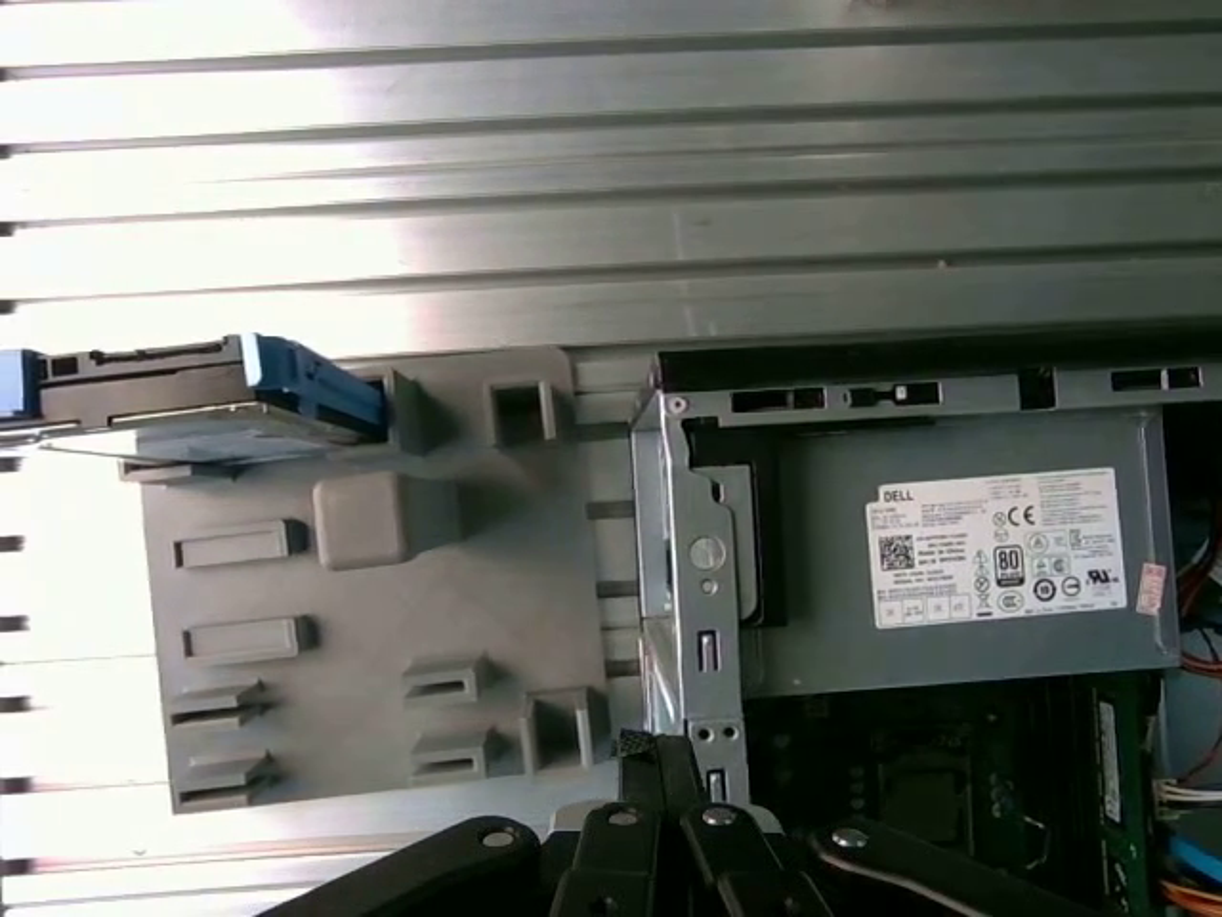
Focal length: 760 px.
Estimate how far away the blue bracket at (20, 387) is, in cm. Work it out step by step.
Real size ≈ 2.0 cm
Edges: (20, 350), (20, 419)
Apparent size = 419 - 350 = 69 px
Depth = focal length × real size / apparent size = 760 × 2.0 / 69 = 22.0 cm
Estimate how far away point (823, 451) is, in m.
0.224
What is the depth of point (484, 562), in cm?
37.2
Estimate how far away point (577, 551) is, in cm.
37.5
